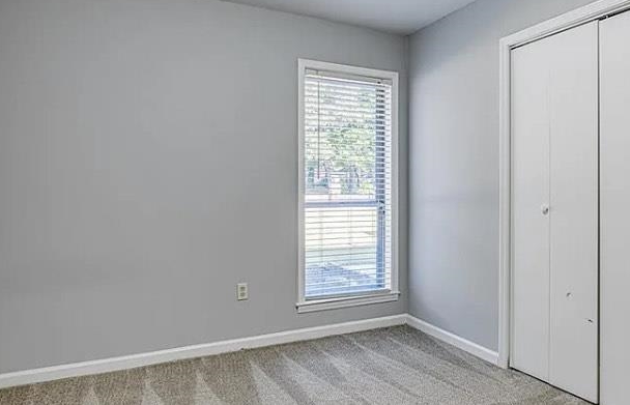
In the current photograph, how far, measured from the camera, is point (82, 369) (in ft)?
10.9

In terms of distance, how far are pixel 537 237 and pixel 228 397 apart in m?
1.99

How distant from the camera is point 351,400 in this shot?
283 centimetres

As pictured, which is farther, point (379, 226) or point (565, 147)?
point (379, 226)

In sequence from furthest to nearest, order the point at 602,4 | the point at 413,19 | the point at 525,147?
1. the point at 413,19
2. the point at 525,147
3. the point at 602,4

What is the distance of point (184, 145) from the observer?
11.7ft

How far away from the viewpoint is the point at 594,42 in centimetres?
262

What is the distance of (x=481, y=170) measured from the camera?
11.3 feet

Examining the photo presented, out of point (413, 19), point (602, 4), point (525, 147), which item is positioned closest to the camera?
point (602, 4)

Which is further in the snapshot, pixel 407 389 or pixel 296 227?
pixel 296 227

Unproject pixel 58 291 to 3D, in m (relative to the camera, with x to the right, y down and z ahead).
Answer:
(-1.52, 0.53, 3.27)

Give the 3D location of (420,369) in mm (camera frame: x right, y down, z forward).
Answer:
(669, 1051, 3259)

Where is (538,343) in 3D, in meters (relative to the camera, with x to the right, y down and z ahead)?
(1.33, 0.84, 3.02)

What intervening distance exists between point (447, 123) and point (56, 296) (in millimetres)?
2821

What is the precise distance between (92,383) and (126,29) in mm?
2168

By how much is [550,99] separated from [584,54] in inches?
12.5

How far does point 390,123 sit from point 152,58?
1.87 m

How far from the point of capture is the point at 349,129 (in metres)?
4.12

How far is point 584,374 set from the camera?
8.87 feet

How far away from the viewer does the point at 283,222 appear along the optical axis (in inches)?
152

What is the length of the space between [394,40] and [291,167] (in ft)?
4.61

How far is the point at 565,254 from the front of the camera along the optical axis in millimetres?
2823
